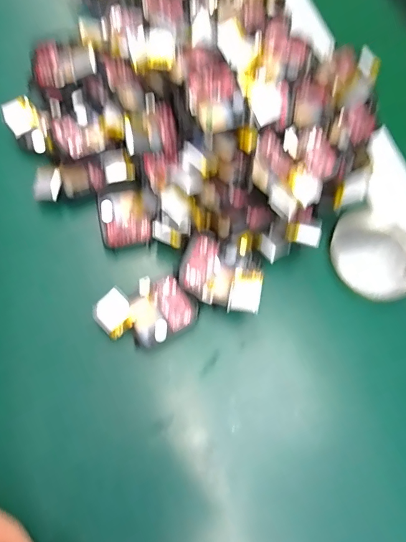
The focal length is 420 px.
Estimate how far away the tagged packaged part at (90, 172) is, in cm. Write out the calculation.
Edge pixels: (32, 189), (135, 166)
Physical size ~ 7.5 cm
Size in pixels = sqrt((135 - 32)**2 + (189 - 166)**2) = 106 px
Depth = focal length * physical size / size in pixels = 420 * 7.5 / 106 = 29.7 cm
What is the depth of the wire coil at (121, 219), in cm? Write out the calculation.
Edge pixels: (120, 191), (129, 247)
Physical size ~ 4.0 cm
Size in pixels = sqrt((129 - 120)**2 + (247 - 191)**2) = 57 px
Depth = focal length * physical size / size in pixels = 420 * 4.0 / 57 = 29.5 cm
